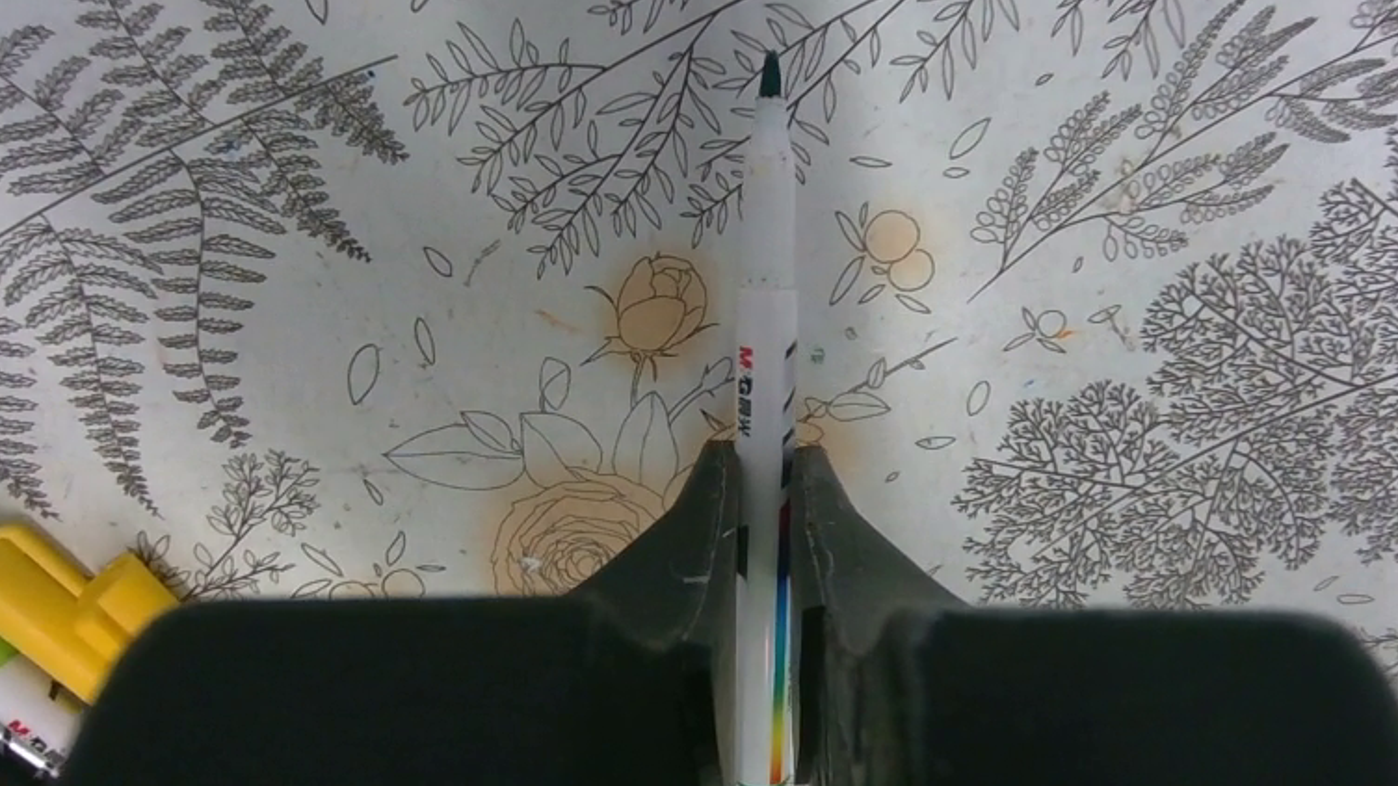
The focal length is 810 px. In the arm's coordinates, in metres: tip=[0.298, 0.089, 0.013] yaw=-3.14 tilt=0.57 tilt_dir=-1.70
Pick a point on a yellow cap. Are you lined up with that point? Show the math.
Yellow cap: at (67, 617)
Going straight down, the gripper lands at: (769, 464)
Gap right in the picture ≈ -0.131 m
Gap up in the picture ≈ -0.026 m
Picture right, in the arm's axes = (cos(yaw), sin(yaw)) = (cos(-3.14), sin(-3.14)) = (-1.000, -0.002)
Picture up, in the arm's axes = (-sin(yaw), cos(yaw)) = (0.002, -1.000)
Move = gap right × picture right + gap up × picture up = -0.131 × (-1.000, -0.002) + (-0.026) × (0.002, -1.000) = (0.131, 0.026) m
Goal = tip + move = (0.298, 0.089) + (0.131, 0.026) = (0.429, 0.115) m
Length of the move = √(0.131² + 0.026²) = 0.134 m
Lined up (within 0.02 m)? 0.134 ≥ 0.02, so no
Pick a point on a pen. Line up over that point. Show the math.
Pen: at (768, 301)
Going straight down, the gripper lands at: (769, 464)
Gap right in the picture ≈ 0.000 m
Gap up in the picture ≈ 0.033 m
Picture right, in the arm's axes = (cos(yaw), sin(yaw)) = (cos(-3.14), sin(-3.14)) = (-1.000, -0.002)
Picture up, in the arm's axes = (-sin(yaw), cos(yaw)) = (0.002, -1.000)
Move = gap right × picture right + gap up × picture up = 0.000 × (-1.000, -0.002) + 0.033 × (0.002, -1.000) = (0.000, -0.033) m
Goal = tip + move = (0.298, 0.089) + (0.000, -0.033) = (0.298, 0.056) m
Length of the move = √(0.000² + (-0.033)²) = 0.033 m
Lined up to begin with (within 0.02 m)? 0.033 ≥ 0.02, so no
